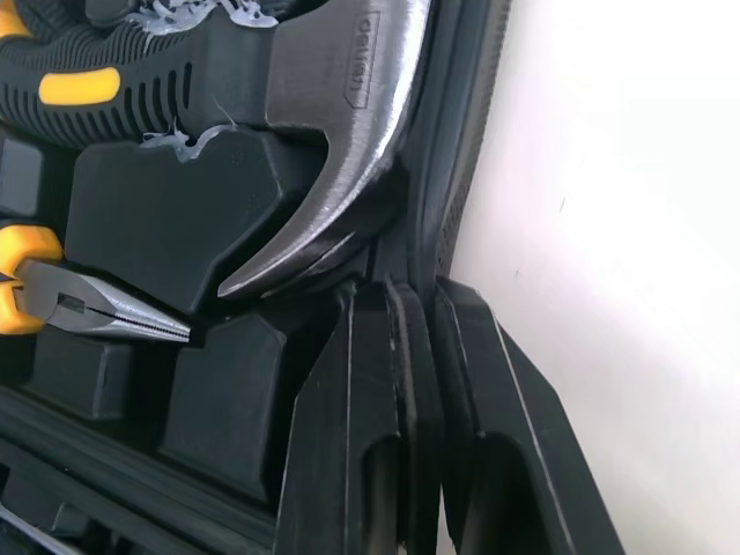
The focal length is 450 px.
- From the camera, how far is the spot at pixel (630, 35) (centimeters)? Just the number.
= 9.9
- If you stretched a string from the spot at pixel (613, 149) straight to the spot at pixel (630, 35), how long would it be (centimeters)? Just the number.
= 2.7
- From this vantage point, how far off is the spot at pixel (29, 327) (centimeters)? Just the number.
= 13.5
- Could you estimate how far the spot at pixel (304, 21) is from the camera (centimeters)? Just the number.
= 9.3
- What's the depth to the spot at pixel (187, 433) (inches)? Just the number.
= 4.1
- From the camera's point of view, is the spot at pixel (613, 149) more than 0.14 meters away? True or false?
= False.
